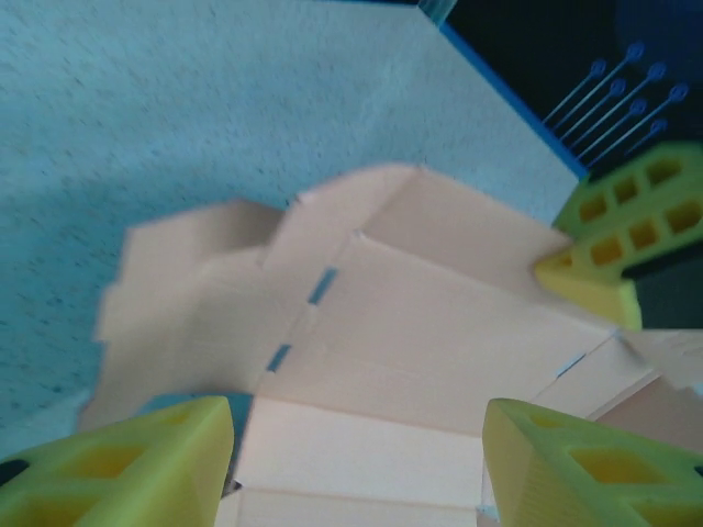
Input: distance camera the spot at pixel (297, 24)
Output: It's about 45.4cm away.
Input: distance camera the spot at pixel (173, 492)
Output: It's about 6.7cm away.
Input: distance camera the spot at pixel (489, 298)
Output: It's about 17.9cm away.
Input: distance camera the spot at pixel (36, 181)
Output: It's about 23.5cm away.
